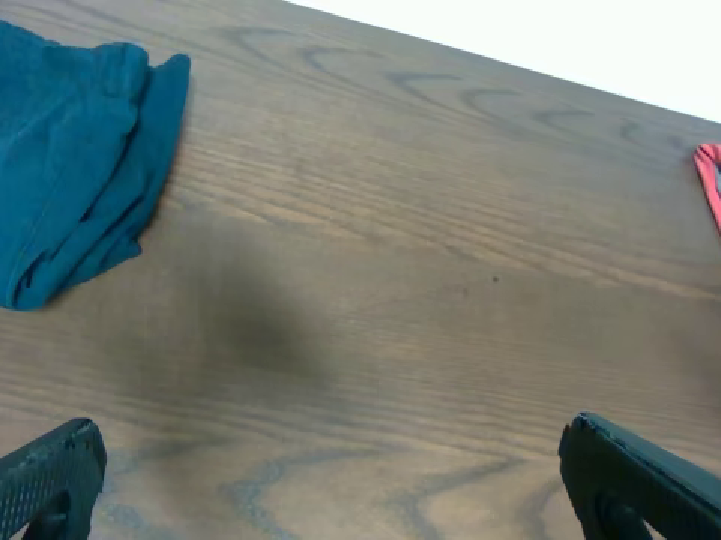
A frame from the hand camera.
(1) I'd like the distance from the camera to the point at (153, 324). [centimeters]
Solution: 34 centimeters.
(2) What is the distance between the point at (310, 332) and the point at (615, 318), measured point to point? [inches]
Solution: 12 inches.
